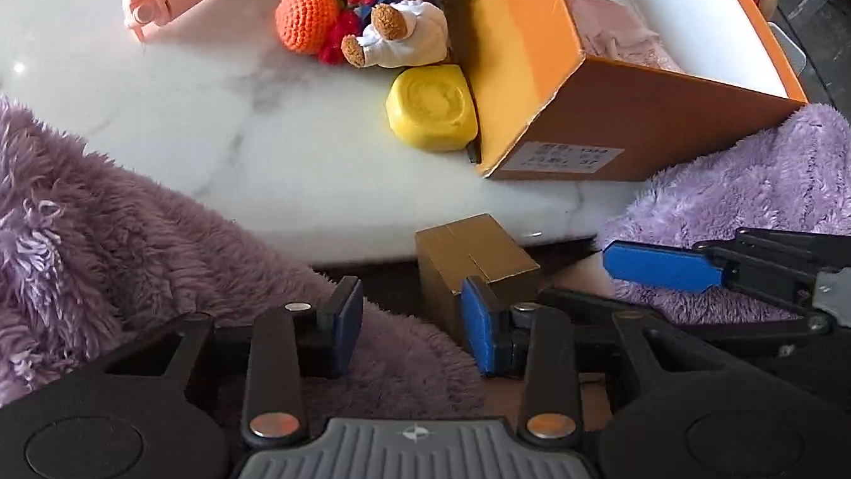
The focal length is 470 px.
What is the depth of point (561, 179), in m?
0.289
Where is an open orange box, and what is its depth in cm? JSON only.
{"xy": [515, 32], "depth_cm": 23.1}
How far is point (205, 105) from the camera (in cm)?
25.2
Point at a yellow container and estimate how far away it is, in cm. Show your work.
Location: (433, 108)
Edge pixels: (425, 66), (436, 153)
Size in pixels = sqrt((436 - 425)^2 + (153 - 66)^2) = 88 px
True size ≈ 5.3 cm
Depth = focal length * true size / size in pixels = 470 * 5.3 / 88 = 28.3 cm
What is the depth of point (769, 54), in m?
0.269
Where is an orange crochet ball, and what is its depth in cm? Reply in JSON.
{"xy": [306, 19], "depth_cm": 25.3}
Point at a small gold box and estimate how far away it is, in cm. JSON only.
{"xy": [477, 259], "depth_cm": 21.4}
